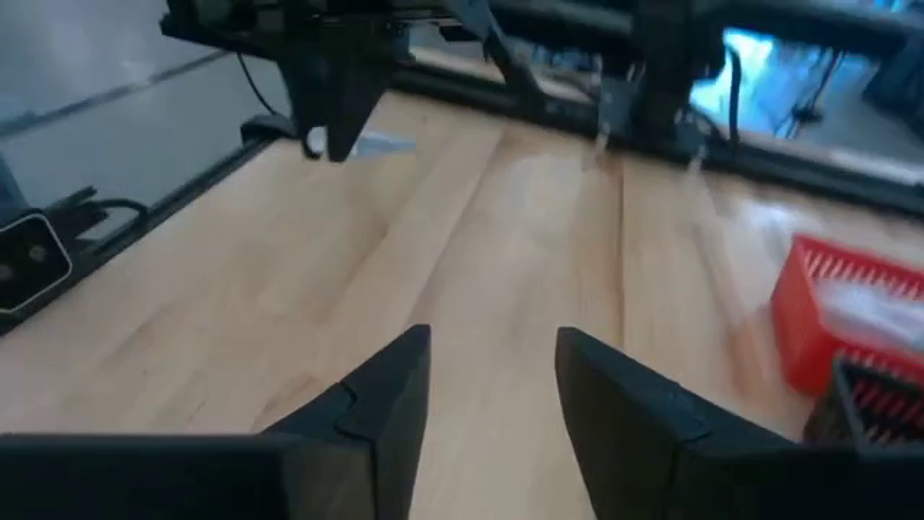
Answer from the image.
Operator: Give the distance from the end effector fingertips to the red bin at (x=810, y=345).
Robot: 26.5 centimeters from the fingertips.
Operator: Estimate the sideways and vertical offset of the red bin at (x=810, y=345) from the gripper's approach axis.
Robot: Move 20.0 centimeters right and 8.8 centimeters down.
